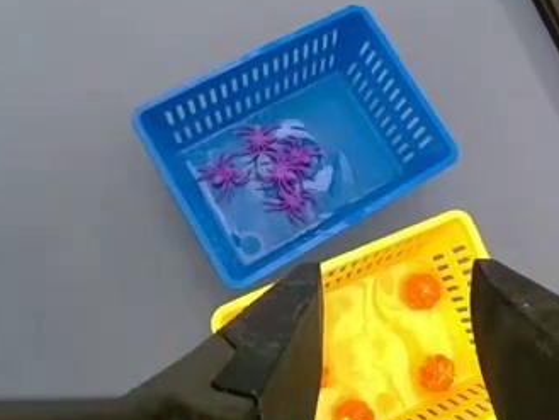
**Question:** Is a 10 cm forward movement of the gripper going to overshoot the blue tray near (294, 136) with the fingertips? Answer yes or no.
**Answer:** no

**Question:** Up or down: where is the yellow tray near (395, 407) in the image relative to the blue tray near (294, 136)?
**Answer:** down

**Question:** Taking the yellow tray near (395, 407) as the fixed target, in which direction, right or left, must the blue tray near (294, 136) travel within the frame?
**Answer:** right

